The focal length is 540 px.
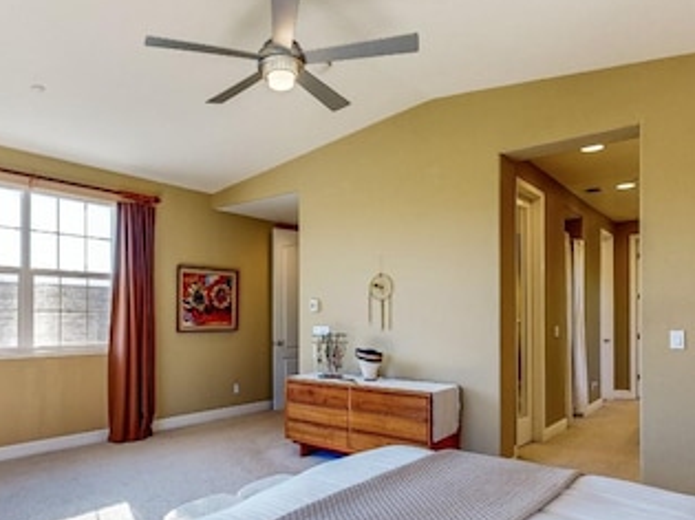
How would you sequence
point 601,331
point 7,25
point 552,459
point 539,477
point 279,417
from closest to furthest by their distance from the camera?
point 539,477 → point 7,25 → point 552,459 → point 279,417 → point 601,331

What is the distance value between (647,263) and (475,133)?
1.48 m

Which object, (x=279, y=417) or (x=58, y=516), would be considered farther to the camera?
(x=279, y=417)

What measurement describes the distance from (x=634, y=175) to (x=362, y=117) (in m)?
2.79

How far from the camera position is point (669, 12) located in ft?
10.4

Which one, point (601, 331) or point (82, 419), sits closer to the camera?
point (82, 419)

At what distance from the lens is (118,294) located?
189 inches

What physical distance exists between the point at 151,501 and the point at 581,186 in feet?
16.9

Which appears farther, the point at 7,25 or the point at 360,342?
the point at 360,342

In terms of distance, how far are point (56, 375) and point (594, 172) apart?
17.4 ft

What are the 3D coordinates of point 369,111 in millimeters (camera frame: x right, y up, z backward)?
(132, 1182, -4563)

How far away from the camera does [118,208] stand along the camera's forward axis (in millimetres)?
4911

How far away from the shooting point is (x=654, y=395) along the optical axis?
352 centimetres

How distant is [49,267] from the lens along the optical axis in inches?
175

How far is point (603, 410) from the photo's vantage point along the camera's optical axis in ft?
22.4

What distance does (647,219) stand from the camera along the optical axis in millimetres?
3660

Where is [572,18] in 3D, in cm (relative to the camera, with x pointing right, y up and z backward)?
(117, 127, -323)

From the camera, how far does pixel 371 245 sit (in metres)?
4.76

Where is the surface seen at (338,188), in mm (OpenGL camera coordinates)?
(-125, 627, -5002)

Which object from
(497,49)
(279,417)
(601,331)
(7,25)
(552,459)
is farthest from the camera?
(601,331)

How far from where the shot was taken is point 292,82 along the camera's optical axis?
2671 mm

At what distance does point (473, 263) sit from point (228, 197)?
2.87m

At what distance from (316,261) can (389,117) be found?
140cm
